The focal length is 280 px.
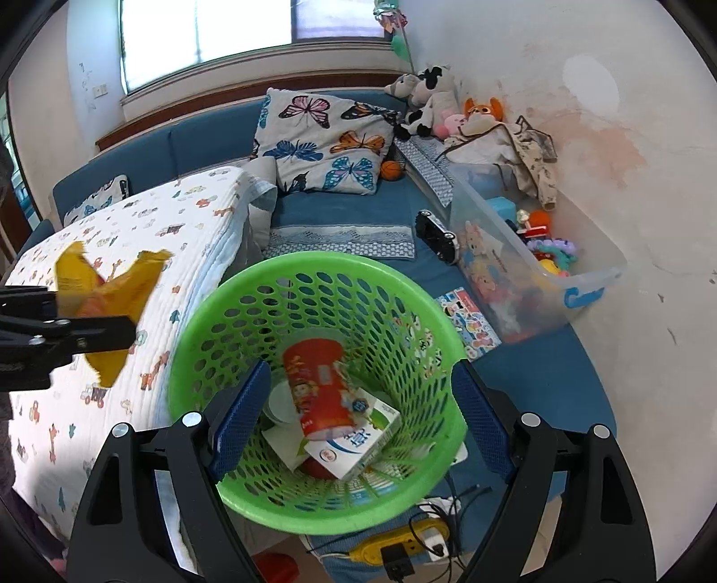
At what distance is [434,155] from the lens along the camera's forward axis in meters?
0.885

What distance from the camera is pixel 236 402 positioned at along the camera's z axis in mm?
82

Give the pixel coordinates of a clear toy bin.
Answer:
[533,251]

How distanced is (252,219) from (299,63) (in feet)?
4.708

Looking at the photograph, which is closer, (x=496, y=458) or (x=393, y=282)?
(x=496, y=458)

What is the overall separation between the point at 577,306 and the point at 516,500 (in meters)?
0.540

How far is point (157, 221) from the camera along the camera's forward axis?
1.275ft

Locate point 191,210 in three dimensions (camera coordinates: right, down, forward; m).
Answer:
(-0.297, -0.139, 0.405)

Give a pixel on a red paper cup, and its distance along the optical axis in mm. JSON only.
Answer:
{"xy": [321, 386], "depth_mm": 290}

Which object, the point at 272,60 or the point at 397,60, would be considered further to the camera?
the point at 397,60

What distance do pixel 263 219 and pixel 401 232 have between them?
0.417 metres

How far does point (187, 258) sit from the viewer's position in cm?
31.7

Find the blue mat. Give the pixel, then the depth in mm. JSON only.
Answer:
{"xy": [538, 372], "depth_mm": 511}

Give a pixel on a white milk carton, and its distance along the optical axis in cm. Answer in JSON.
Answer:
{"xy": [359, 440], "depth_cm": 28.1}

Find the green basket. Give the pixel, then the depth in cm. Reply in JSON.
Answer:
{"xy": [314, 278], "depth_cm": 31.2}

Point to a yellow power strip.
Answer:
[407, 541]

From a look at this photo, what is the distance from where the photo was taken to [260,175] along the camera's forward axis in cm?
92.0

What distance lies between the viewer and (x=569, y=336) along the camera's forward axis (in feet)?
1.877

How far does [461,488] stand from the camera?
1.196 ft

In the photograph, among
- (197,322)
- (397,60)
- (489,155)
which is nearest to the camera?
(197,322)

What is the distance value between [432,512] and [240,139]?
4.685 ft

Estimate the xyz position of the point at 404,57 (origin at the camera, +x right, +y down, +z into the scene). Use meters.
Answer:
(0.236, -1.248, 1.088)

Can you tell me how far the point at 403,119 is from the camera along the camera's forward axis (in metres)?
1.072
